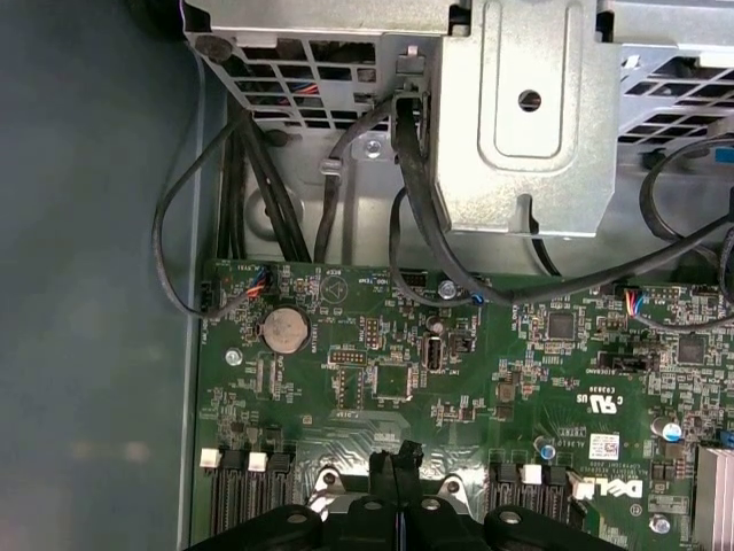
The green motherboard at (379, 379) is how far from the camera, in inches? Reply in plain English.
The green motherboard at (379, 379) is at a depth of 8.1 inches.
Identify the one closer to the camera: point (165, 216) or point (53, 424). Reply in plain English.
In this photo, of point (165, 216) and point (53, 424), the one closer to the camera is point (53, 424).
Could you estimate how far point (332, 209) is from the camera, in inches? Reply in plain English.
Point (332, 209) is at a depth of 8.7 inches.
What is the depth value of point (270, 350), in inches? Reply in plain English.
Point (270, 350) is at a depth of 8.1 inches.
